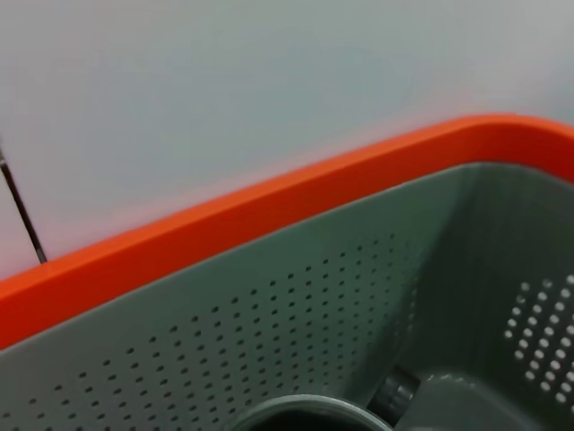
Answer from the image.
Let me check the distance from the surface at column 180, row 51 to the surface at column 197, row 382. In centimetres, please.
16.0
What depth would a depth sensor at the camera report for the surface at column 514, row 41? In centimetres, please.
26.0
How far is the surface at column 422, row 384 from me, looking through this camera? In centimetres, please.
36.6
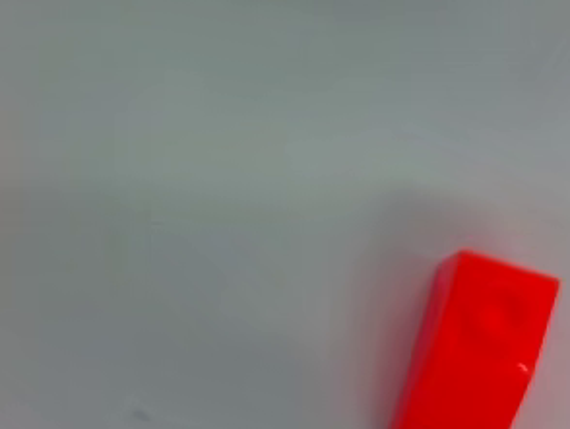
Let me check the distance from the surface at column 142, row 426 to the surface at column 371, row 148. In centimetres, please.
6.1
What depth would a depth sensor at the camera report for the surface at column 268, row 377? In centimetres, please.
20.0
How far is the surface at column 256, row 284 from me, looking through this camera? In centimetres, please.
20.2
